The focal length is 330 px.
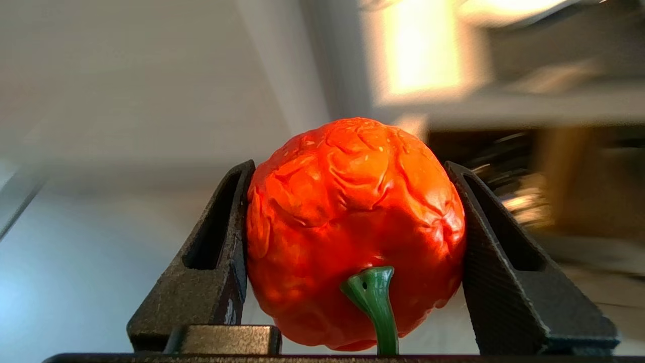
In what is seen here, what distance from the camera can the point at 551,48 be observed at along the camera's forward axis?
34.1 centimetres

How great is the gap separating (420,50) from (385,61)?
44 millimetres

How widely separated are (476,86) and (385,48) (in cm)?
12.4

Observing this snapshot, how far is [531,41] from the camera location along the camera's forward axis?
0.355 metres

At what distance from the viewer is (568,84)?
307mm

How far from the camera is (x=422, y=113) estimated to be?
337mm

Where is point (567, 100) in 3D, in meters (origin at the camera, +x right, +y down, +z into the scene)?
(0.230, -0.078, 0.301)

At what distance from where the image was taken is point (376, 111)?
0.358m

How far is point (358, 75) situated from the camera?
1.274ft

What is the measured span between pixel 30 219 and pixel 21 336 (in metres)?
0.185

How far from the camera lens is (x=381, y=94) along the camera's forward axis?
364 mm

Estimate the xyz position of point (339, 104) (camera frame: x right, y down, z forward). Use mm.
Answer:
(18, -90, 376)

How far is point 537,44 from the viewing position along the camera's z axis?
0.349m

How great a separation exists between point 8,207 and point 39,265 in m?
0.107
